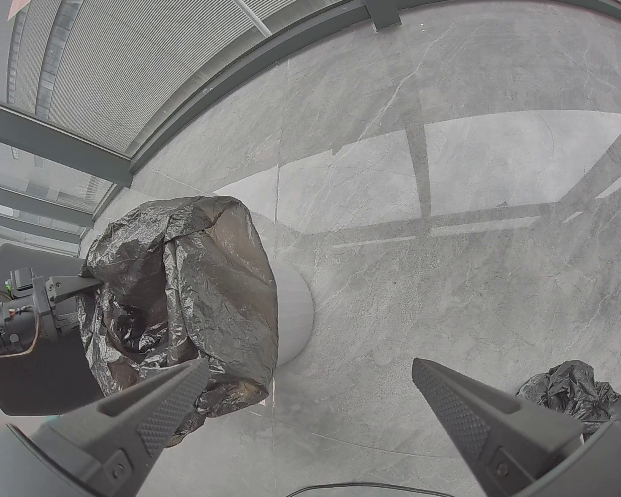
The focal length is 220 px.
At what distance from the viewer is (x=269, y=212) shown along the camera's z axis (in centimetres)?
42.2

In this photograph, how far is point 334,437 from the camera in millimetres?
274

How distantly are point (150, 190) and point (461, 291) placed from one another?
111.5cm

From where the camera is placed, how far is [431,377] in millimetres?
71

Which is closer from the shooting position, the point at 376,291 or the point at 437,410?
the point at 437,410

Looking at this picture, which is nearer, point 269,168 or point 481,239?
point 481,239

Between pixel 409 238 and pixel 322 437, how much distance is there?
0.34 m

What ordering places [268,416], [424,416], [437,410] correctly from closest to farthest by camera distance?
1. [437,410]
2. [424,416]
3. [268,416]

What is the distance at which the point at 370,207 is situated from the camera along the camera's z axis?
324 mm

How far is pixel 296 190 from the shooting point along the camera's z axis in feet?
1.31

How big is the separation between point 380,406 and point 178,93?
1.14 m

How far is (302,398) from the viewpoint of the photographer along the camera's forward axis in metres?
0.31

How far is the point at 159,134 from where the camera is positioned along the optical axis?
0.81 metres

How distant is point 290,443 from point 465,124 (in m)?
0.60

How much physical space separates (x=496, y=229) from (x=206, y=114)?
0.91 metres

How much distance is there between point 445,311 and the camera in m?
0.25

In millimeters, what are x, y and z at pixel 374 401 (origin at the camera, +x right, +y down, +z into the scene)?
(92, 216, 262)

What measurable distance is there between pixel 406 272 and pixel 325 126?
0.31 meters

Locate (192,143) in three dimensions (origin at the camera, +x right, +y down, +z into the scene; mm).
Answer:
(-423, -381, 683)

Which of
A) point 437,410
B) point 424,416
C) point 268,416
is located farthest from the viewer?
point 268,416

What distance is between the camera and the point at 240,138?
1.736ft

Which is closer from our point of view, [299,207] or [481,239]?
[481,239]

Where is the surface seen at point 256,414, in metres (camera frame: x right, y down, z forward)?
(-0.103, 0.320, 0.349)
